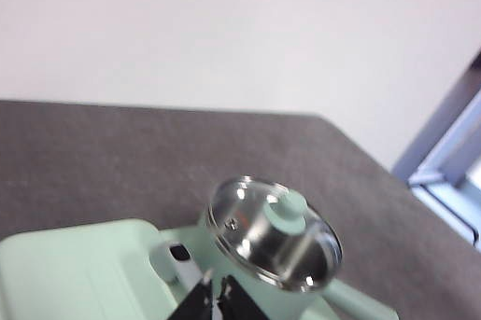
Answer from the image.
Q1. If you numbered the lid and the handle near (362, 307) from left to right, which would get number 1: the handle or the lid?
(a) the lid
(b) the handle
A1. a

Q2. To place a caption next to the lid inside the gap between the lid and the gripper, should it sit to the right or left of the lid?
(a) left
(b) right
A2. a

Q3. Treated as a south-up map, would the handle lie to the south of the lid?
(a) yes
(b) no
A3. b

